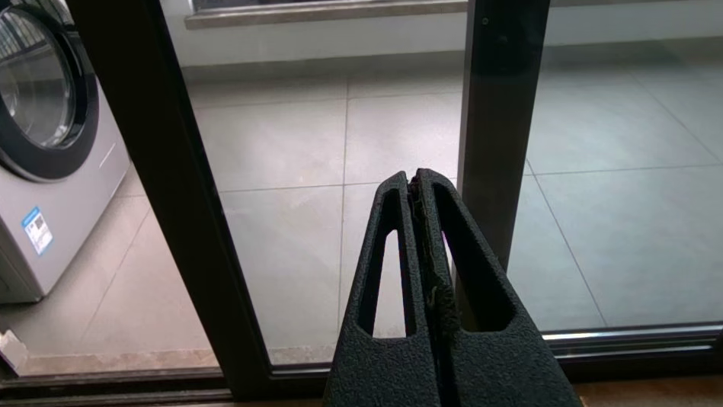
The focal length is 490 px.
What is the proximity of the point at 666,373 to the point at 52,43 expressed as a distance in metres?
1.583

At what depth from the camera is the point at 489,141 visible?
0.649 meters

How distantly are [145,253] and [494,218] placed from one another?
3.213ft

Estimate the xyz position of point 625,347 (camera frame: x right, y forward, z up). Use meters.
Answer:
(0.544, 0.981, -0.297)

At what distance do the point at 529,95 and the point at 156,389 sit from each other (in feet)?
2.895

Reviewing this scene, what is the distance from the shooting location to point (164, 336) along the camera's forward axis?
112.0 cm

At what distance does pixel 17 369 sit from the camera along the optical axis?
1013 millimetres

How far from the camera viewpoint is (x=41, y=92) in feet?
3.782

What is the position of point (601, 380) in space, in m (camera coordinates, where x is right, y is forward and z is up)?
(0.504, 1.004, -0.372)

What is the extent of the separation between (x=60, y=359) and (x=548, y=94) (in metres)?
1.094

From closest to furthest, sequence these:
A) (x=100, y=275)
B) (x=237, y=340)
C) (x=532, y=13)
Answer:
(x=532, y=13), (x=237, y=340), (x=100, y=275)

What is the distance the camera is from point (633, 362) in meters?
0.979

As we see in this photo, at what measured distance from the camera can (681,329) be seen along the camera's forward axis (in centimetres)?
98.2

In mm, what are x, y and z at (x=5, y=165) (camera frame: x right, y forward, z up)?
(-742, 1027, 79)

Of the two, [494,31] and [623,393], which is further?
[623,393]

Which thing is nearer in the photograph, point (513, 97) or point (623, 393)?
point (513, 97)

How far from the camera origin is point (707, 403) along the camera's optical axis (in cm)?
93.6

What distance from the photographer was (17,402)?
0.960m

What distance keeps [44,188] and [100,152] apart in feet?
0.831

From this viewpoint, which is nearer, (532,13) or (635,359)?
(532,13)

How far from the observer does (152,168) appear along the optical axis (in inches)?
24.53

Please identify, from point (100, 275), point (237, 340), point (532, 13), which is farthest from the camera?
point (100, 275)
